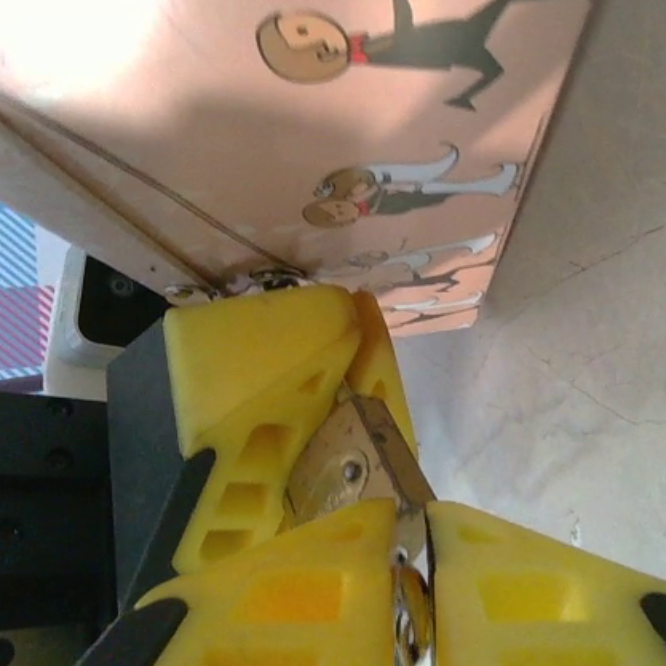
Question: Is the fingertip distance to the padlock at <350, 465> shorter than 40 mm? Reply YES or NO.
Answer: YES

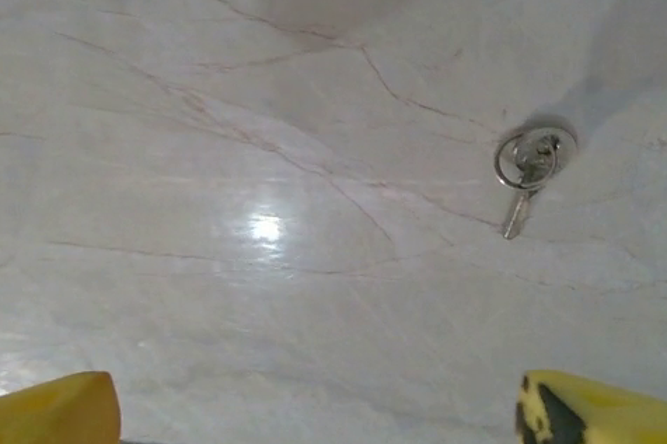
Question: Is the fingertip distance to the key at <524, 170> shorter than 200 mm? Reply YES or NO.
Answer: YES

